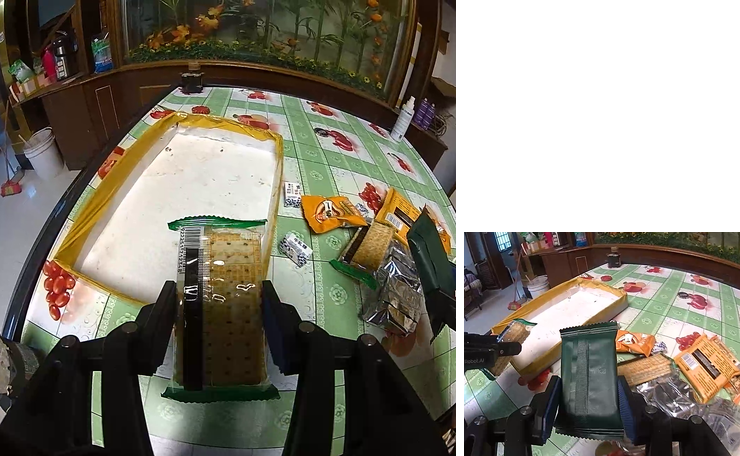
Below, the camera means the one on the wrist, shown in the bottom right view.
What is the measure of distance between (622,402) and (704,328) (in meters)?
0.307

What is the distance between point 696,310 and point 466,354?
0.452m

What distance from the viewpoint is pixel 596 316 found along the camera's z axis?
0.311 meters

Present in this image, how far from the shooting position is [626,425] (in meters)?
0.079

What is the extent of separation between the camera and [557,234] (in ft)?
5.004

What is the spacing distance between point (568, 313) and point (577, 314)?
0.092ft

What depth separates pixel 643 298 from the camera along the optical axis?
16.38 inches

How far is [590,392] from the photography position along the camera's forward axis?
108 mm

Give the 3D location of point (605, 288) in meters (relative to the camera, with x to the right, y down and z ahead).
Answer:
(0.010, -0.148, 0.413)

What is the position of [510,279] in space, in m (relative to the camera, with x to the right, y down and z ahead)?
(-2.158, -1.531, 3.139)

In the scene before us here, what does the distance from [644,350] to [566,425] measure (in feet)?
0.574

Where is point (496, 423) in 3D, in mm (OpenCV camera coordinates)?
(-54, 42, 63)

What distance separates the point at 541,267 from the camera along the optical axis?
1.941 meters

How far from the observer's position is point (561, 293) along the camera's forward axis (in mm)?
435

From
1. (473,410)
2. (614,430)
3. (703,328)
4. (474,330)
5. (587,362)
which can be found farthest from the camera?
(474,330)

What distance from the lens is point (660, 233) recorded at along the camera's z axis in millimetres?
1034

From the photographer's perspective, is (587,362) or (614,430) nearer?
(614,430)

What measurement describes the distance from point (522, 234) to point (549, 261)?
0.629m

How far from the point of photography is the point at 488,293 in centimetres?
309.7

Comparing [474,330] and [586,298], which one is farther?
[474,330]

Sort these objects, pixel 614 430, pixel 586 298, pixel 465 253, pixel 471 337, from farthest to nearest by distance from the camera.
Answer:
1. pixel 465 253
2. pixel 586 298
3. pixel 471 337
4. pixel 614 430

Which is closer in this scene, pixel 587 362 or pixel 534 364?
pixel 587 362
